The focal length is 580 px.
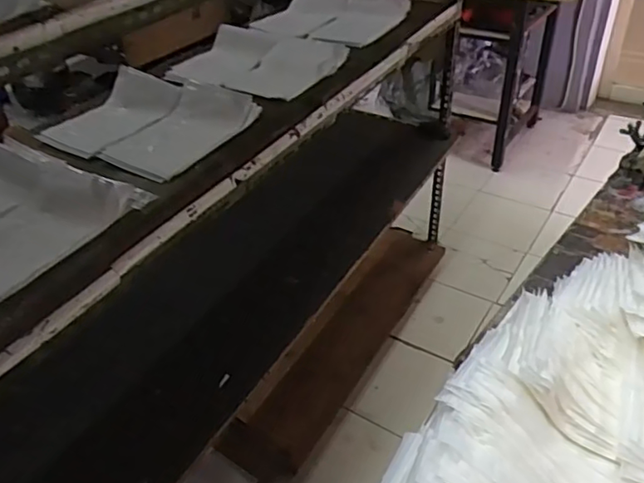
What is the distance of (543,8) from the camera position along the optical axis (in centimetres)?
250.8

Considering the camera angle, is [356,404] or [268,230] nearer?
[268,230]

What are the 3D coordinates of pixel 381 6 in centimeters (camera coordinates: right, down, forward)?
(17.8, -70.1, 173.9)

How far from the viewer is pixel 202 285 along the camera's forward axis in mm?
1109

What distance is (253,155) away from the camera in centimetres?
109.5

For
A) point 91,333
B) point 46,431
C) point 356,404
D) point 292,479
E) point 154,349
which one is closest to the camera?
point 91,333

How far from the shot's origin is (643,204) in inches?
37.67

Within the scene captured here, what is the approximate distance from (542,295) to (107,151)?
832 millimetres

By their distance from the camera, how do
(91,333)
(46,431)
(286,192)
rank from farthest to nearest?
(286,192) → (46,431) → (91,333)

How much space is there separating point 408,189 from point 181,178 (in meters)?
0.80

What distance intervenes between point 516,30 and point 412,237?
935 mm

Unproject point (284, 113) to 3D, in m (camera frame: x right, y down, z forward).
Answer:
(-0.076, -0.260, 1.186)

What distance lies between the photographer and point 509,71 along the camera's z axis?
2.36 m

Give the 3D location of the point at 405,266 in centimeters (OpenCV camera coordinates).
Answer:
(29.0, 8.6, 201.2)

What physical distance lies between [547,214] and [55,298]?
1.97m

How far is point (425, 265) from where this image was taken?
6.693 ft

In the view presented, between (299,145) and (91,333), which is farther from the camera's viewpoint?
(299,145)

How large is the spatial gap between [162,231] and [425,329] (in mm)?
1153

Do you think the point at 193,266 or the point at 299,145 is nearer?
the point at 193,266

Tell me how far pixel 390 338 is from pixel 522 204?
969mm

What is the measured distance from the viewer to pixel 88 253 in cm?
92.1

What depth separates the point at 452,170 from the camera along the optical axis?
101.36 inches

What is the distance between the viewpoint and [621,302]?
695 mm
